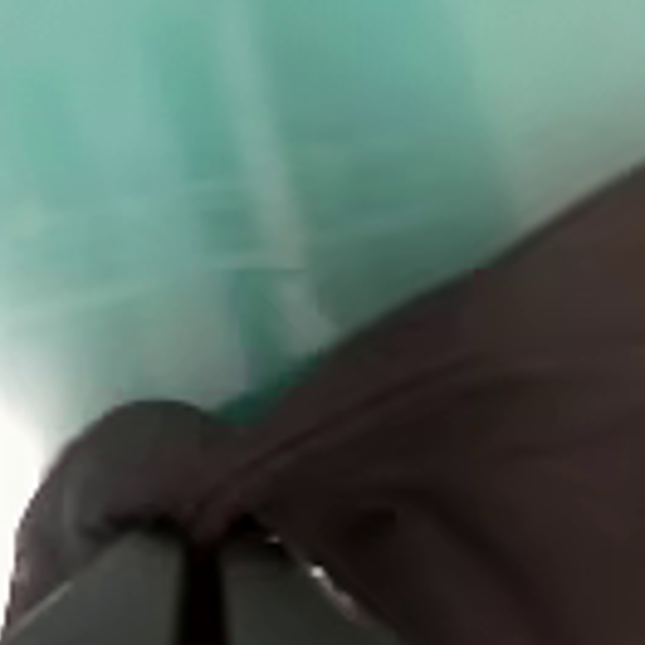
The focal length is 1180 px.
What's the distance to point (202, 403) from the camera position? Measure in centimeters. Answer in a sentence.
From the viewpoint of this photo, point (202, 403) is 37.3 centimeters away.
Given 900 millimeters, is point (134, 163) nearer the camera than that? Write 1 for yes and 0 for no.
1
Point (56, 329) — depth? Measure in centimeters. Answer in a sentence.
Point (56, 329) is at a depth of 37.3 centimeters.
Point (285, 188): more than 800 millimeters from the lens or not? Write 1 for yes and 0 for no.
0
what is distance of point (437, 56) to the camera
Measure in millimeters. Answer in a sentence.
The range from the camera to point (437, 56) is 397 millimeters.
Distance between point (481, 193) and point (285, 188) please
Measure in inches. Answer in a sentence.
As the crow flies, point (481, 193) to point (285, 188) is 2.5 inches.
